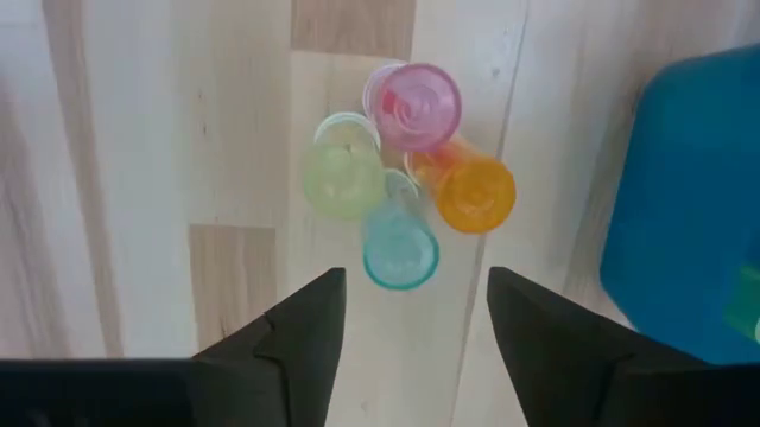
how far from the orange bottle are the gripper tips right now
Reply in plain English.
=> About 31mm from the orange bottle.
